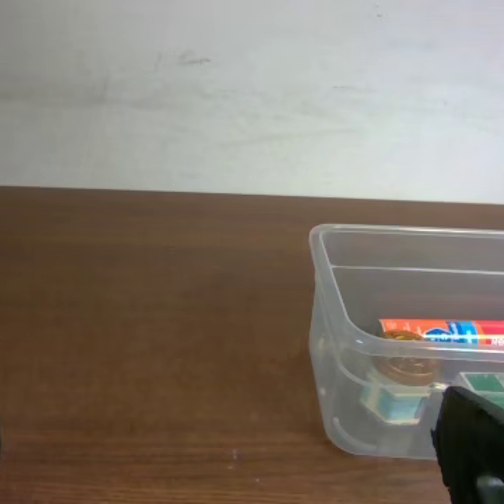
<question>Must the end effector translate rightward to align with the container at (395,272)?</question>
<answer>yes</answer>
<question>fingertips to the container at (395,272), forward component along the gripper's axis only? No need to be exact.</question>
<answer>roughly 0.24m</answer>
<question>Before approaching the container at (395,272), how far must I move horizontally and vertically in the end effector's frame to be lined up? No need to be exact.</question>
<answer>right: 0.13m and down: 0.09m</answer>
